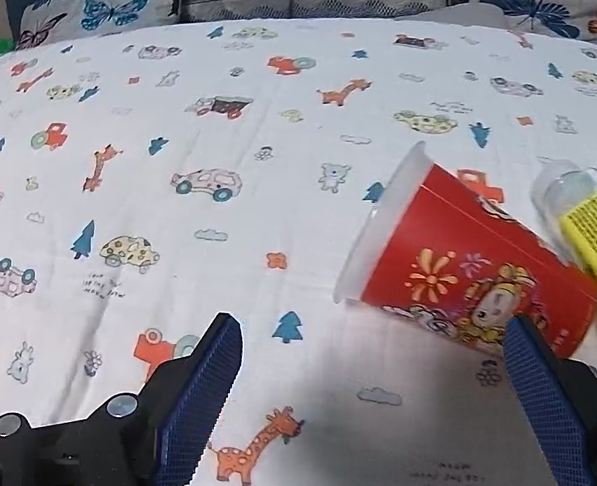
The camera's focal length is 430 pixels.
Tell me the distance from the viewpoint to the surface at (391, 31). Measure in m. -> 0.419 meters
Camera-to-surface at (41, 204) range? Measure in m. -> 0.303 meters
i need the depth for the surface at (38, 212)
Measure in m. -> 0.298 meters
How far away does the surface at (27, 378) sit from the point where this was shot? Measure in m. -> 0.220 meters
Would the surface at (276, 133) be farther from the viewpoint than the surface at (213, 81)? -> No
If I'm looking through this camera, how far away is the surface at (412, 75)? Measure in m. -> 0.366 meters
